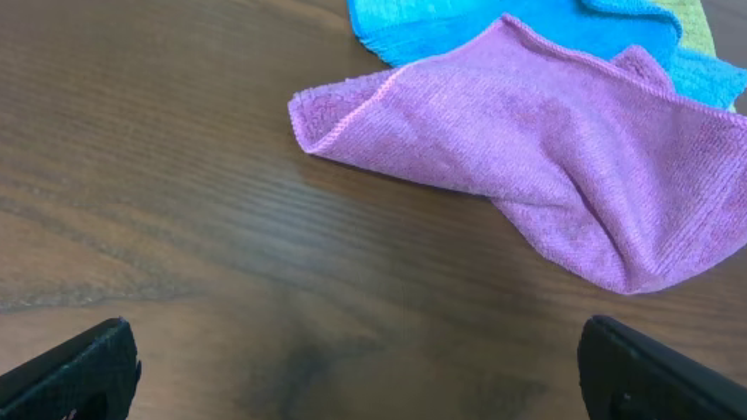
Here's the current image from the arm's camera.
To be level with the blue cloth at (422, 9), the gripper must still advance 26.5cm.
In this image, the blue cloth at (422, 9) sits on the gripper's right.
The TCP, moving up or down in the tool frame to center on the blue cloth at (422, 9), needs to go 5.0cm up.
